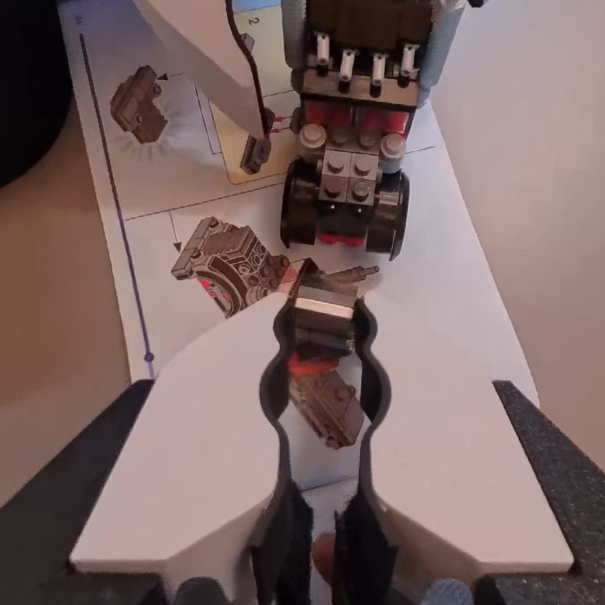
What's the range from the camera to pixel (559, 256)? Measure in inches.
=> 6.6 in from the camera.
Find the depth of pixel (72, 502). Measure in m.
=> Depth: 0.071 m.
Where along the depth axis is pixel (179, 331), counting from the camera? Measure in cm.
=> Maybe 16.6 cm.
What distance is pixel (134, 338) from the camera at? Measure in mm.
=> 166 mm, roughly.
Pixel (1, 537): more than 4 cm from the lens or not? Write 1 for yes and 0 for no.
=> 1
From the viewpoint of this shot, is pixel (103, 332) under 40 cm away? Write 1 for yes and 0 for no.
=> 1
